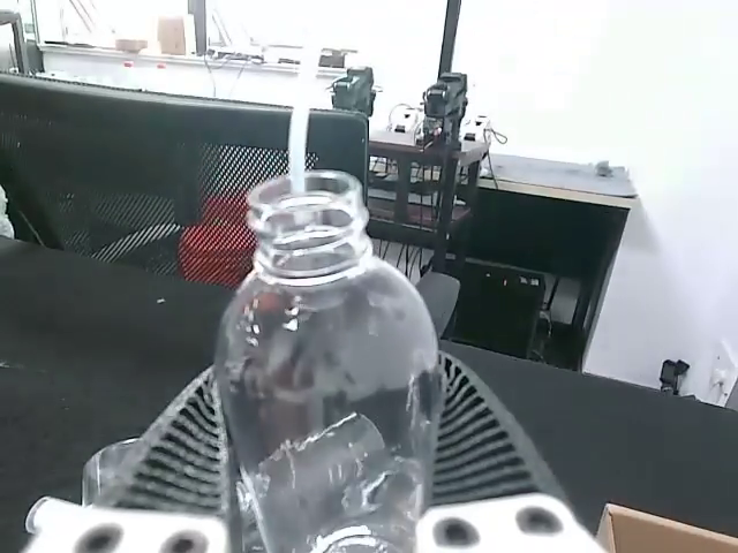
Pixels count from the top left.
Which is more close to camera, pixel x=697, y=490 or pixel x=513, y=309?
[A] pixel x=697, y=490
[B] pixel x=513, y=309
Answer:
A
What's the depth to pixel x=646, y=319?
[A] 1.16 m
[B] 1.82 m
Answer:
B
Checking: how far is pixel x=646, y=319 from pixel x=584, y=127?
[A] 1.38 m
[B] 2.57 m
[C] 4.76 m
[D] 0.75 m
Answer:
D
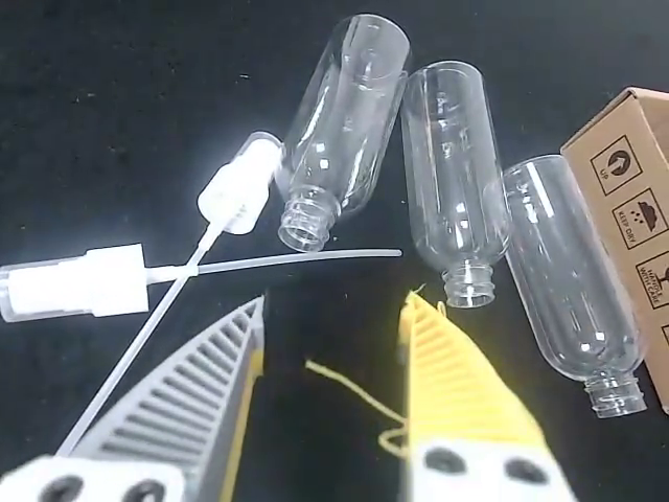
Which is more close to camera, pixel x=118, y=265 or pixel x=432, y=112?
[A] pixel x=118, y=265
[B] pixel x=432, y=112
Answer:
A
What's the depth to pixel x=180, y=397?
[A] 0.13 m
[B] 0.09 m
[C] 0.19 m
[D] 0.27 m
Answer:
B
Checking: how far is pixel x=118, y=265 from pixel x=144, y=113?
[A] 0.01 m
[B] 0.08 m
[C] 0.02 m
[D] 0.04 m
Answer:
B
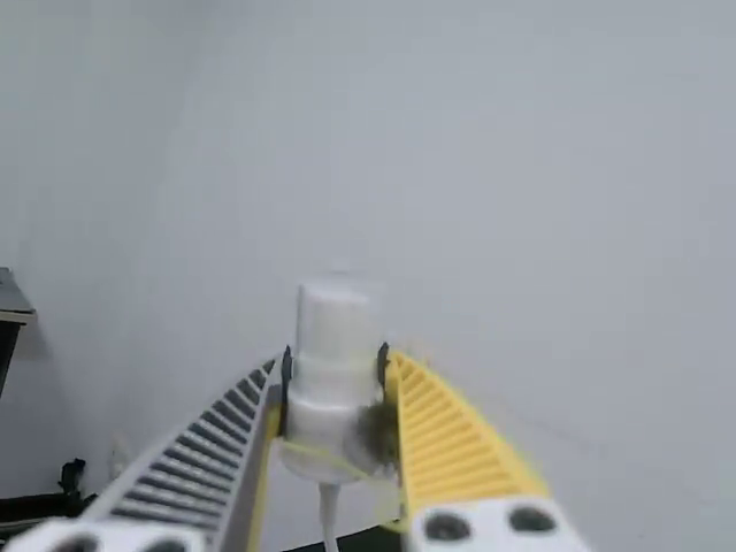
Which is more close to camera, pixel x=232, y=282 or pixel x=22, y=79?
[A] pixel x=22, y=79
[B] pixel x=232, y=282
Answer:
B
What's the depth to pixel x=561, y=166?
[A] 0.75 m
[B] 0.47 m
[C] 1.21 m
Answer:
B
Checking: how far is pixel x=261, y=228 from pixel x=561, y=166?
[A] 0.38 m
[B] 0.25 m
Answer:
A
